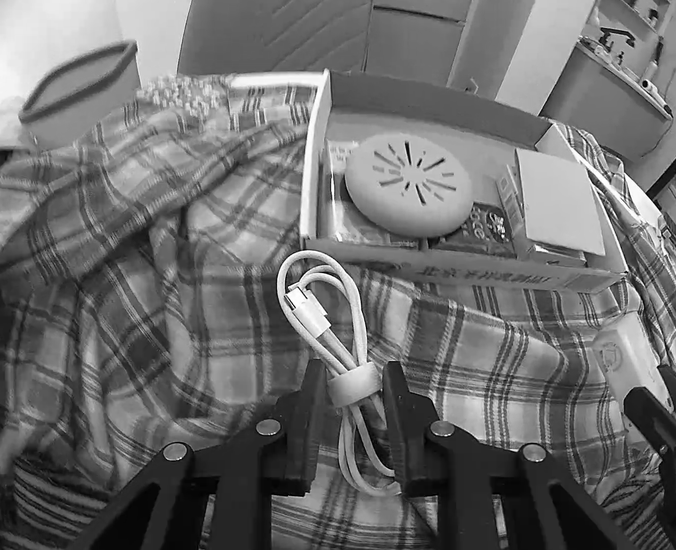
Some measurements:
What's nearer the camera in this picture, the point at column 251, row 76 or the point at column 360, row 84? point at column 360, row 84
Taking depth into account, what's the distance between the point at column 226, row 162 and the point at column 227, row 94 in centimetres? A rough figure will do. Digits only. 13
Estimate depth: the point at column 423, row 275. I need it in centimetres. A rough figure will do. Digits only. 17
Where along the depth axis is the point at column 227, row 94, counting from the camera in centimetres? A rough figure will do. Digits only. 27
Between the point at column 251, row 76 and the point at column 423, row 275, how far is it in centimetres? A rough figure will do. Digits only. 32
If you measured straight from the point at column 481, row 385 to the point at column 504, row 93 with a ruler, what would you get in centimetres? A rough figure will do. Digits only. 123
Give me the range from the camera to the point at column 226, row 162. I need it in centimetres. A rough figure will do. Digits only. 21
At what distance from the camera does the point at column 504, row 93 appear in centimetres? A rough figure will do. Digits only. 92
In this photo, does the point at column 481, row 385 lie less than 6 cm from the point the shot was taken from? Nope
